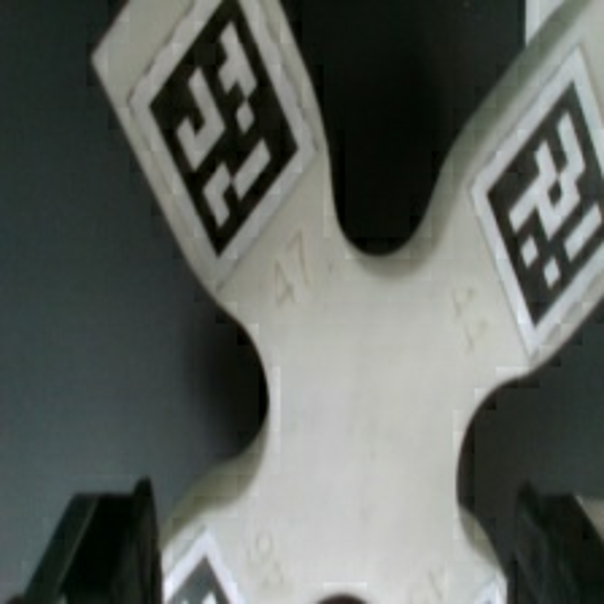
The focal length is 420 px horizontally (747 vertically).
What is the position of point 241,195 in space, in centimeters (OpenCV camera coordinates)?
(-1.3, -1.2, 8.7)

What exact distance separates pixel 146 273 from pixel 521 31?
0.368ft

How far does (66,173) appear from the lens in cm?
11.9

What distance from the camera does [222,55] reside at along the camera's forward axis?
8.4 cm

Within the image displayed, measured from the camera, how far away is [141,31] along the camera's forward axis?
0.273 feet

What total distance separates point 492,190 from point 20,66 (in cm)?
12.0

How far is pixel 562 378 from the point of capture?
0.431 ft

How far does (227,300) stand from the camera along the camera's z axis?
89 millimetres

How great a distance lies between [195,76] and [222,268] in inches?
0.86

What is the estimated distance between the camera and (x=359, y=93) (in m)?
0.119

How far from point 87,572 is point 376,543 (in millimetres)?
58

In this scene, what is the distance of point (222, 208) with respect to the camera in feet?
0.286

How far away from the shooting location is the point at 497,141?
3.39 inches

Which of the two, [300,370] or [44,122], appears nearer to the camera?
[300,370]

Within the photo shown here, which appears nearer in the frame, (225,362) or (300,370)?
(300,370)

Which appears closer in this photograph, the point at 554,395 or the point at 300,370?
the point at 300,370

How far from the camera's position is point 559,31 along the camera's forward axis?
0.085 metres

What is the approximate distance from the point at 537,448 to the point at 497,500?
1.5 cm

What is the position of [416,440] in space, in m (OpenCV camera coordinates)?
(0.024, 0.018, 0.094)

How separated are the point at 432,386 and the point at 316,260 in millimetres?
30

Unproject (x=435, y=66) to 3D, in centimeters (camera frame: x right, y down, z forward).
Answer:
(3.6, -3.6, 11.9)
